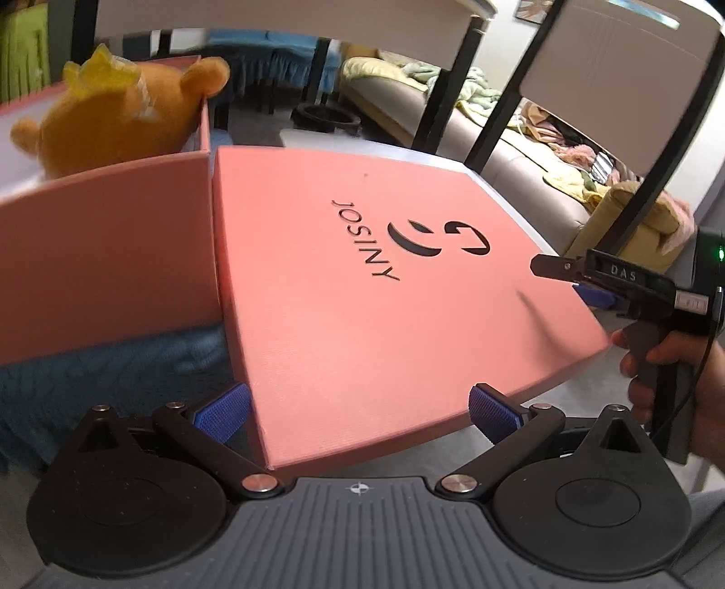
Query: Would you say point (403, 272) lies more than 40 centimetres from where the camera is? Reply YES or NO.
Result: NO
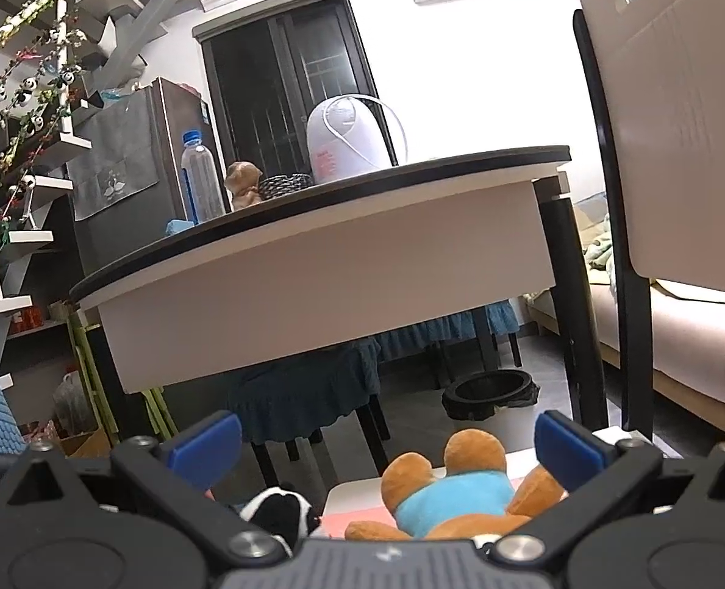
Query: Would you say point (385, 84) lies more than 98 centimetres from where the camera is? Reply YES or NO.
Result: YES
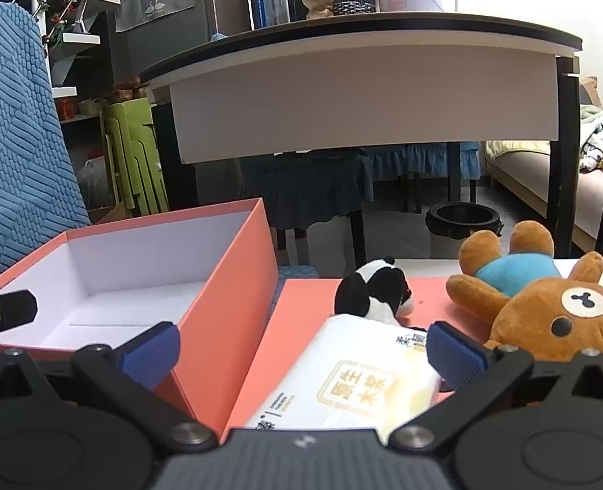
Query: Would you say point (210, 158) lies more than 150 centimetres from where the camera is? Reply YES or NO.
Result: NO
